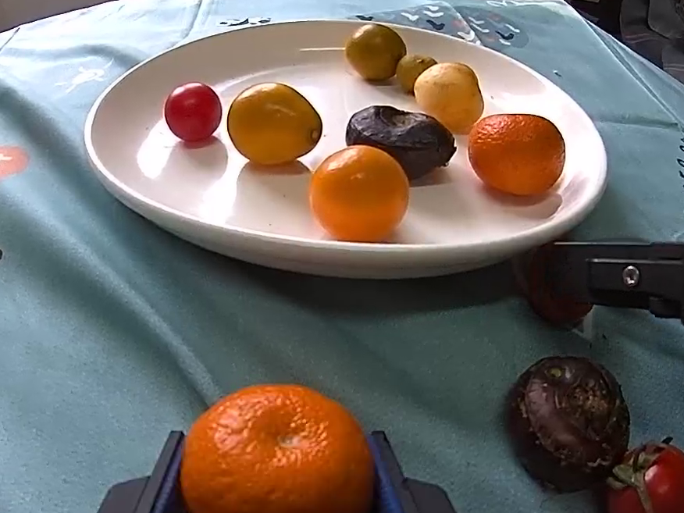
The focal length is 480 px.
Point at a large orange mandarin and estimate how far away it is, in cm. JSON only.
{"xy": [276, 474], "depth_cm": 9.1}
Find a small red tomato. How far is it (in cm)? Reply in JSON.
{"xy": [194, 111], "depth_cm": 21.6}
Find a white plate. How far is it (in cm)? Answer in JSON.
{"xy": [251, 213], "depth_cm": 19.3}
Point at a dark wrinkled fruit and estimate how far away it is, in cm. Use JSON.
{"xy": [568, 418], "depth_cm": 11.3}
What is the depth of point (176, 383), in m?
0.146
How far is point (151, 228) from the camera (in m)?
0.188
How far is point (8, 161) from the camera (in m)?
0.229
